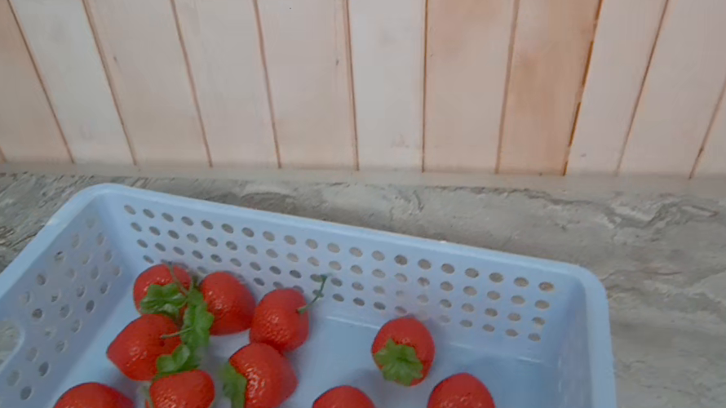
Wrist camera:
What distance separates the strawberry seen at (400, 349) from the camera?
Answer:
34.0 cm
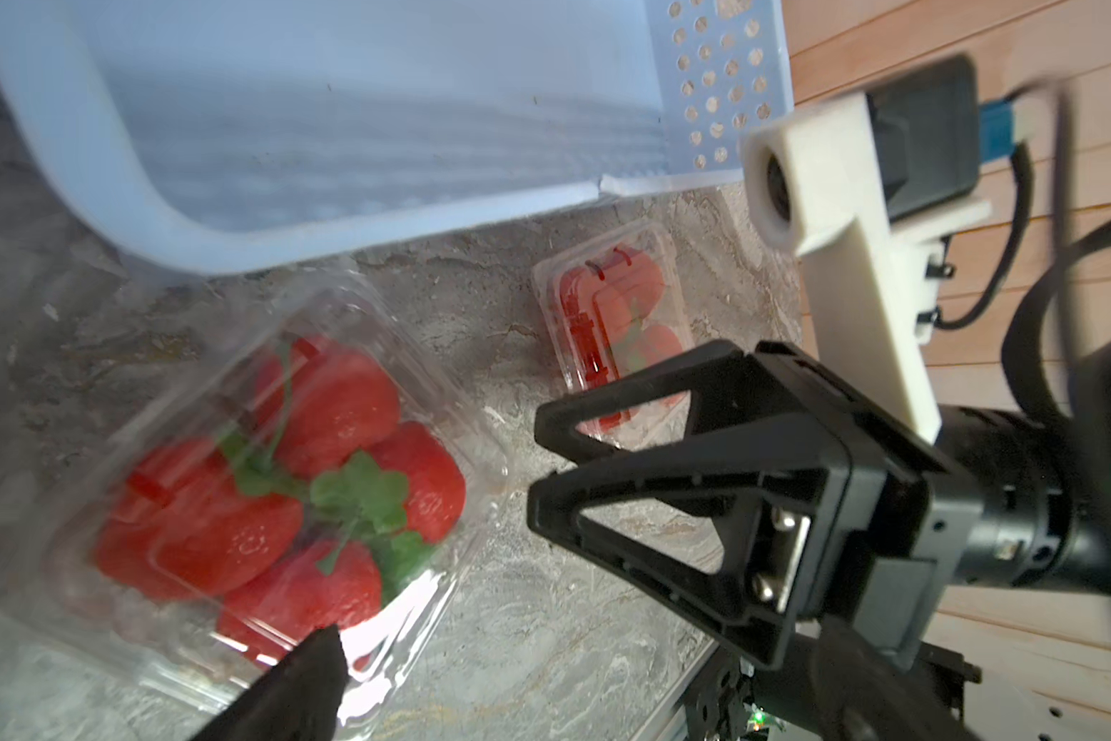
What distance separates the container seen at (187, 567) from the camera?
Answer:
11.4 cm
